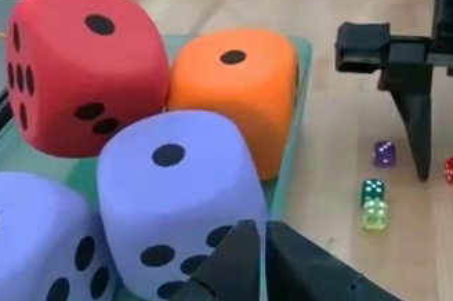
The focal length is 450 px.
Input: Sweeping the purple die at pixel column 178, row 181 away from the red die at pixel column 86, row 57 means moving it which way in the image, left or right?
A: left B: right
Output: B
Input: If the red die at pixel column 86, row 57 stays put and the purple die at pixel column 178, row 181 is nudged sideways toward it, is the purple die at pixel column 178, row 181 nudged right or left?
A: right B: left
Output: B
